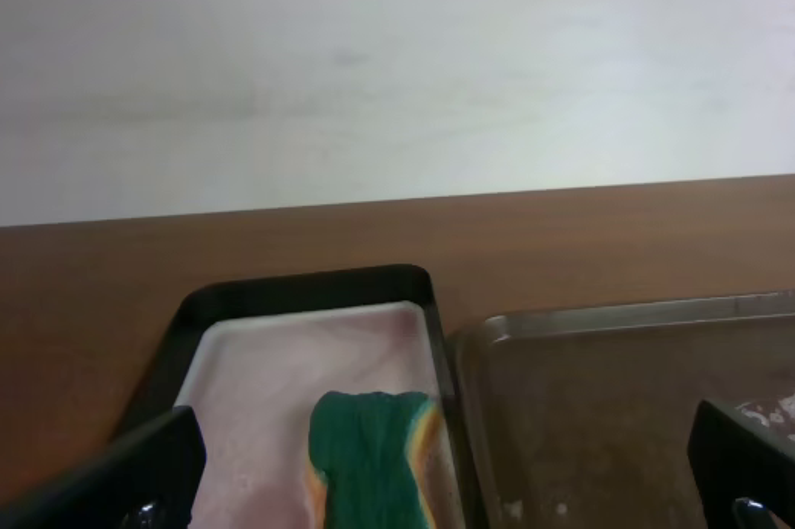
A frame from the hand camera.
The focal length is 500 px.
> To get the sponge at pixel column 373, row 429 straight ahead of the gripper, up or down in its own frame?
down
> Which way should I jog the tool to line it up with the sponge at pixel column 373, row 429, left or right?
left
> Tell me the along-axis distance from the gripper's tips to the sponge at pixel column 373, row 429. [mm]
about 126 mm
